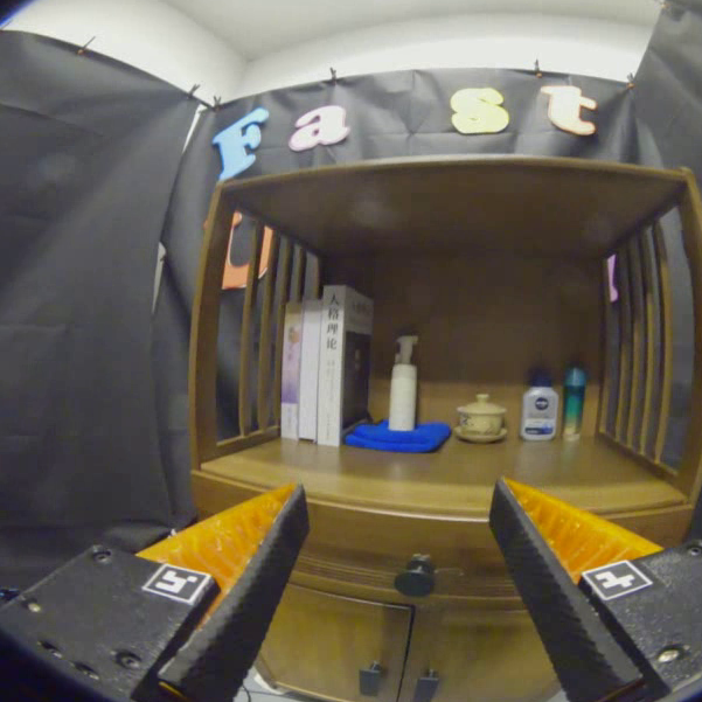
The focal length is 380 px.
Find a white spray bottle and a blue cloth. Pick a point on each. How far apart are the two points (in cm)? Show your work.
White spray bottle: pixel (405, 372), depth ≈ 62.0 cm
Blue cloth: pixel (369, 436), depth ≈ 53.1 cm
Difference in the image plane ≈ 11.3 cm
Depth difference = 62.0 - 53.1 = 8.9 cm
Total distance = sqrt(difference in the image plane^2 + depth difference^2) = sqrt(11.3^2 + 8.9^2) = 14.4 cm
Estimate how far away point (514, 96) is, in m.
1.058
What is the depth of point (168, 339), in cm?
108.4
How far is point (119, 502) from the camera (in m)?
0.815
